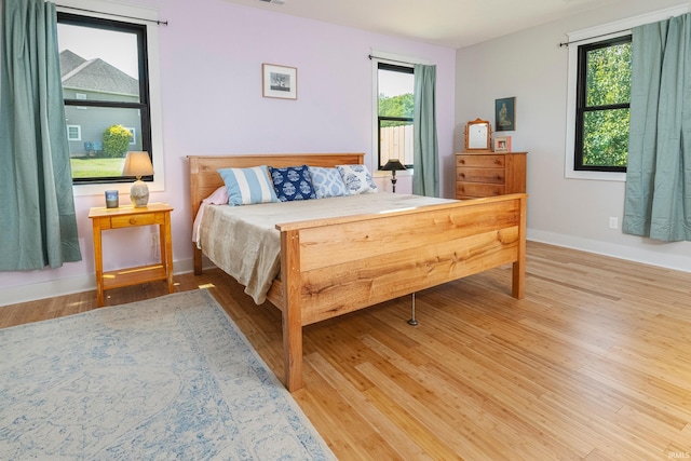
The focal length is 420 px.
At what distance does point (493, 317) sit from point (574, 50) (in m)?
3.26

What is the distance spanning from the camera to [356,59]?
477 centimetres

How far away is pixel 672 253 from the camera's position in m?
3.83

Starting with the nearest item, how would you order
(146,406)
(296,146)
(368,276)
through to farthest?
1. (146,406)
2. (368,276)
3. (296,146)

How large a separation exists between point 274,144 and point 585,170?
328cm

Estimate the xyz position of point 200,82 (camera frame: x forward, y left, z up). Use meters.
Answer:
(3.79, 1.31, 1.33)

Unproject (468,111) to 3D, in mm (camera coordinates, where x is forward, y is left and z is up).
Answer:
(5629, -1639, 1588)

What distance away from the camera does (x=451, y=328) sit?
2605 mm

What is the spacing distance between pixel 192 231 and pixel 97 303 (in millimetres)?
991

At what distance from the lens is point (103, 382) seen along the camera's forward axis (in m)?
2.02

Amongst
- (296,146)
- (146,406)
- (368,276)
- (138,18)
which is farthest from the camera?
(296,146)

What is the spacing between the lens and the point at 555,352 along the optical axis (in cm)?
226

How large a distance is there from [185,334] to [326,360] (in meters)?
0.94

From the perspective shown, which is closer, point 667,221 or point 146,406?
point 146,406

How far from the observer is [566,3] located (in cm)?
403

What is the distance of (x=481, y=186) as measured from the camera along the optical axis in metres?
5.06

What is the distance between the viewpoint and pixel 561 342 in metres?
2.37

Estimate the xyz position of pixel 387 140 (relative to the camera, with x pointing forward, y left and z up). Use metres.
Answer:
(5.26, -0.52, 1.12)

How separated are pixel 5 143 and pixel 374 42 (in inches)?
145

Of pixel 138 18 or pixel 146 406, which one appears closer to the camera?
pixel 146 406

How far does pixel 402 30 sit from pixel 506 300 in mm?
3352

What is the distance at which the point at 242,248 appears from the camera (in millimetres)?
2576
